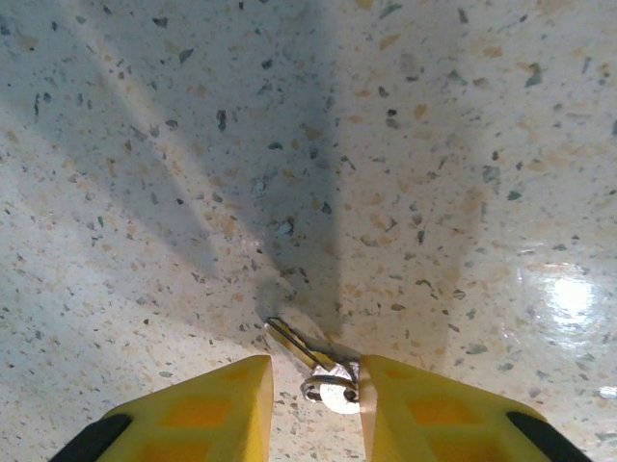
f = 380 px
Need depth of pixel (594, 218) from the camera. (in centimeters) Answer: ~7.0 centimeters
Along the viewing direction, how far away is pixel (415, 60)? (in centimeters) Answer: ~6.7 centimeters
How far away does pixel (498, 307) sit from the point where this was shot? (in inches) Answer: ~3.2 inches
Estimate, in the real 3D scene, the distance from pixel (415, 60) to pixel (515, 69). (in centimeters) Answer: ~1.7 centimeters
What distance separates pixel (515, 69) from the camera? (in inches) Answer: ~2.5 inches
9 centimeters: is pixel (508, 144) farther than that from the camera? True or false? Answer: false
